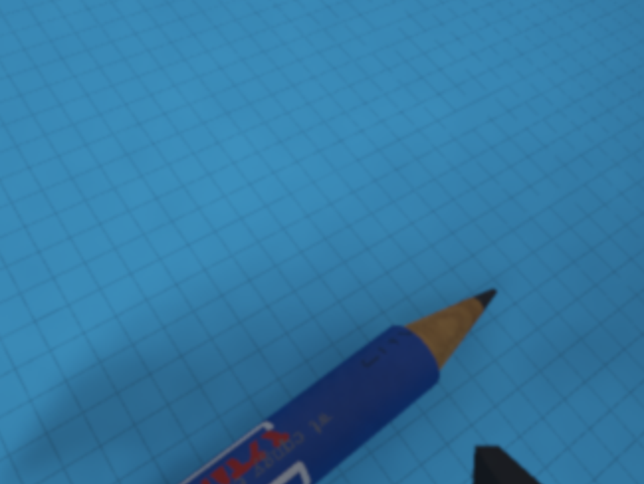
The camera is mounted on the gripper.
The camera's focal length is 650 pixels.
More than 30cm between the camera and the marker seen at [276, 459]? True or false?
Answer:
false
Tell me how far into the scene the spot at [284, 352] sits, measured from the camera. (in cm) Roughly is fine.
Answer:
16cm or so.
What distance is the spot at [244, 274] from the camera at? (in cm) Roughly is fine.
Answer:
About 16cm from the camera.
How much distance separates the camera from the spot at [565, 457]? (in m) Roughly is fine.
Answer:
The spot at [565, 457] sits about 0.16m away.
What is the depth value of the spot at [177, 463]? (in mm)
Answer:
It's 138mm away.
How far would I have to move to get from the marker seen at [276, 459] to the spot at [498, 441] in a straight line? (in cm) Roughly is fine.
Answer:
They're about 6cm apart.
